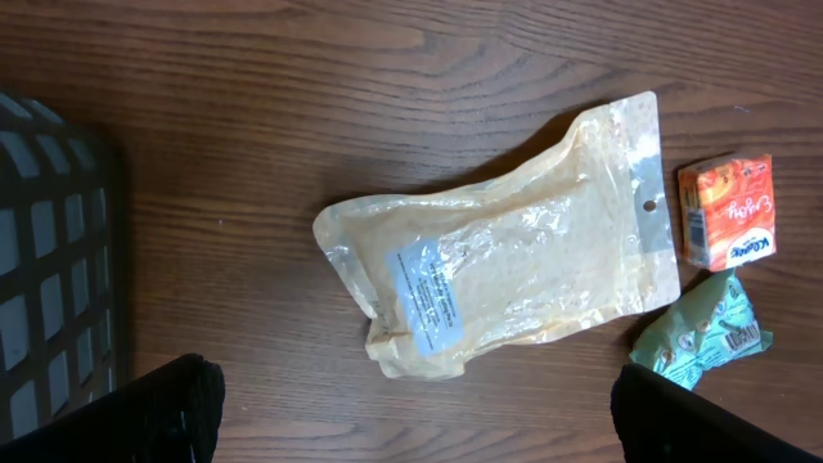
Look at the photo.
- Rotating the image by a half turn, which half holds the crumpled teal packet at [700, 336], right or left?
A: right
B: left
- B
- Measured horizontally, which side edge of the photo is a shorter distance from the crumpled teal packet at [700, 336]: right or left?
A: right
B: left
- A
